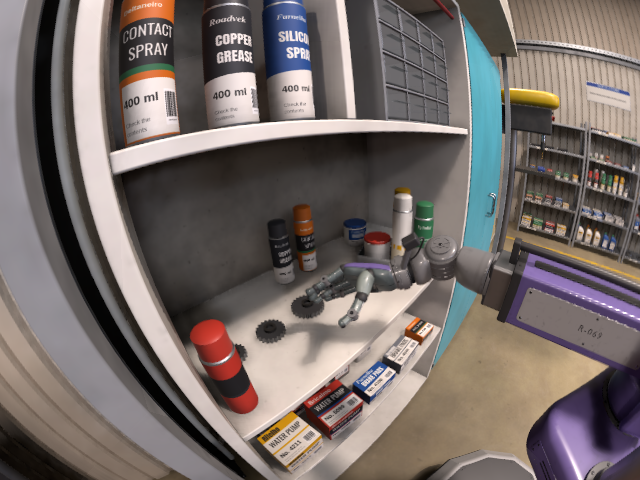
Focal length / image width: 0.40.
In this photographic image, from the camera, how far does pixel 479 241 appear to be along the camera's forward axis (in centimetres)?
126.6

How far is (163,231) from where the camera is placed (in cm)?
59.3

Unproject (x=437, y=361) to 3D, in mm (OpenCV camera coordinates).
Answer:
(762, 788, 1390)

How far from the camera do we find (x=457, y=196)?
86.1 cm

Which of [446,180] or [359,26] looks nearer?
[359,26]

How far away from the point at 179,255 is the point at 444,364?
1.586 metres

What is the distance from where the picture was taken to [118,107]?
0.418 metres

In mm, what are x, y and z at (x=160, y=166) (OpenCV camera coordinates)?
(-412, -190, 545)

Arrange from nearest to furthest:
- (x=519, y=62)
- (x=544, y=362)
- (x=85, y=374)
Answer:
1. (x=85, y=374)
2. (x=544, y=362)
3. (x=519, y=62)

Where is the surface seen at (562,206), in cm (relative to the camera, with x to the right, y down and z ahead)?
(342.2, -47.3, 238.3)

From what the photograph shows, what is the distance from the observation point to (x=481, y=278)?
0.338m

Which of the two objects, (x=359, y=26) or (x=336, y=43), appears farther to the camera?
(x=359, y=26)

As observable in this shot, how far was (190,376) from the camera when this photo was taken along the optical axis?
23.7cm

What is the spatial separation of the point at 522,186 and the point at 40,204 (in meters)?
4.568

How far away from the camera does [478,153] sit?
87.3 centimetres

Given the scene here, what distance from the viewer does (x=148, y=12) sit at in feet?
0.435

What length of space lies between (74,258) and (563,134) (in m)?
4.844

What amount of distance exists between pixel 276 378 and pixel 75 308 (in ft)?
1.429

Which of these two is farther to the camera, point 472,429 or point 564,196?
point 564,196

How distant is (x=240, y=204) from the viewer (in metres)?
0.743

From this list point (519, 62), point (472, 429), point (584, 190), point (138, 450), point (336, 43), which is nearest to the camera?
point (336, 43)

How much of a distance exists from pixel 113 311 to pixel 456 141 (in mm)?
1170

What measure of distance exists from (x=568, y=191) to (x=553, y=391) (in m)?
3.259
